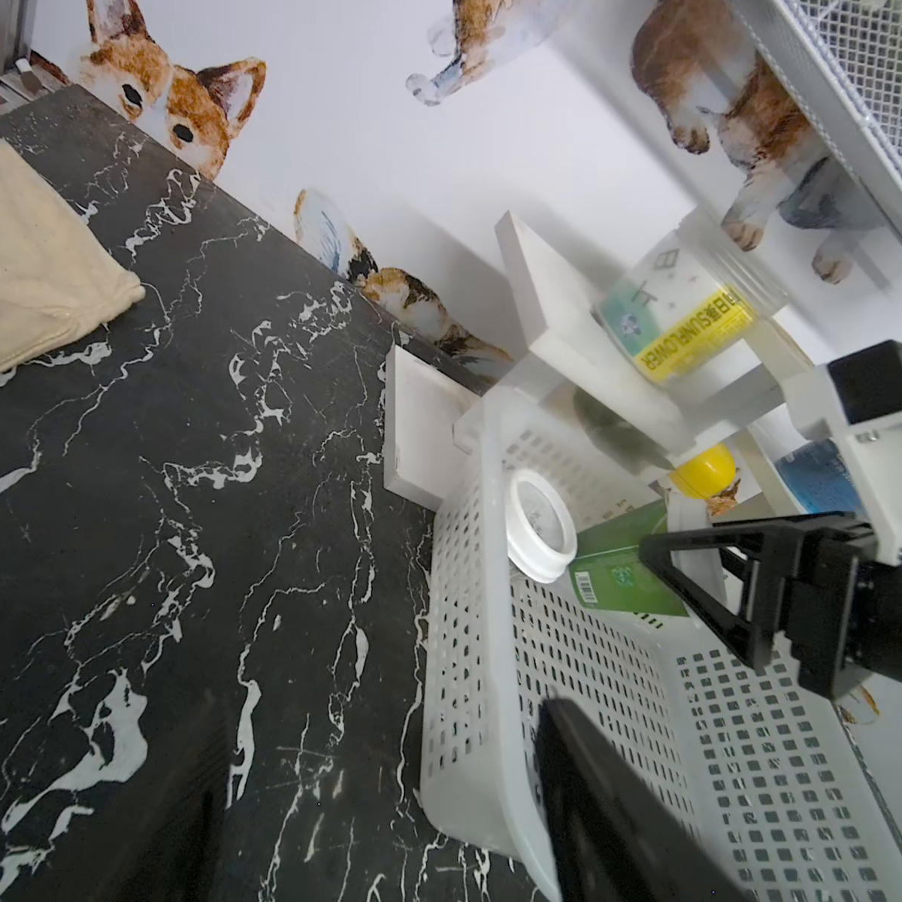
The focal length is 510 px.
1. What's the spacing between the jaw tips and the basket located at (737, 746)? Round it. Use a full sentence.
The Euclidean distance from the gripper fingertips to the basket located at (737, 746) is 0.45 meters.
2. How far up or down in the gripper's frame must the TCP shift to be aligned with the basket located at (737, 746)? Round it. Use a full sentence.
The TCP, moving up or down in the gripper's frame to center on the basket located at (737, 746), needs to go 0.29 meters down.
